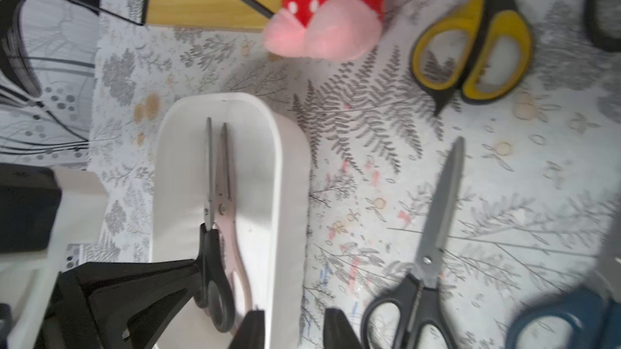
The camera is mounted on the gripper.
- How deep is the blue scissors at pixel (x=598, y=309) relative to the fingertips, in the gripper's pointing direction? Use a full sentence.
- Only counting the approach direction, the blue scissors at pixel (x=598, y=309) is forward of the fingertip plane by 4.2cm.
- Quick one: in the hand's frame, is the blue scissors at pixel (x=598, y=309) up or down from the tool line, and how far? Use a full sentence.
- The TCP, moving up or down in the gripper's frame to center on the blue scissors at pixel (x=598, y=309), needs to go 4.6cm down.
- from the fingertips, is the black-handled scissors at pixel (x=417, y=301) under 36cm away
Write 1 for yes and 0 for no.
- 1
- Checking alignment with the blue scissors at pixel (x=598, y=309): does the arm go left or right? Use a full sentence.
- To line up with the blue scissors at pixel (x=598, y=309), the gripper must shift right.
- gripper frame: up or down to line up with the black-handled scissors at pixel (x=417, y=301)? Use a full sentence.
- In the gripper's frame, the vertical direction toward the black-handled scissors at pixel (x=417, y=301) is down.
